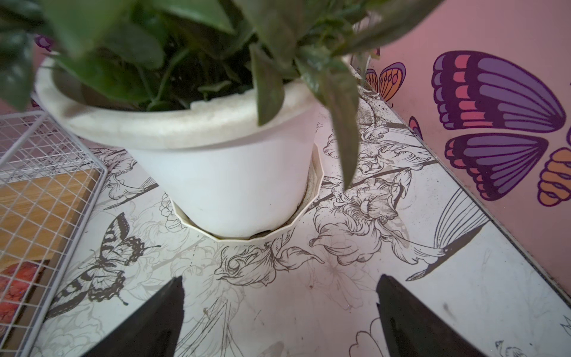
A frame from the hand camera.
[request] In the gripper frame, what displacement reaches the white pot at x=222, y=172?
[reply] left: 3.0 centimetres, up: 4.4 centimetres, forward: 2.8 centimetres
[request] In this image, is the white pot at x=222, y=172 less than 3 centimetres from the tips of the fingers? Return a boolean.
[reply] false
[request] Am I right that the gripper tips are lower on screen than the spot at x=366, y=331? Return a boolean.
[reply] false
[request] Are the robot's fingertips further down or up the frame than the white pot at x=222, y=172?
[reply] down
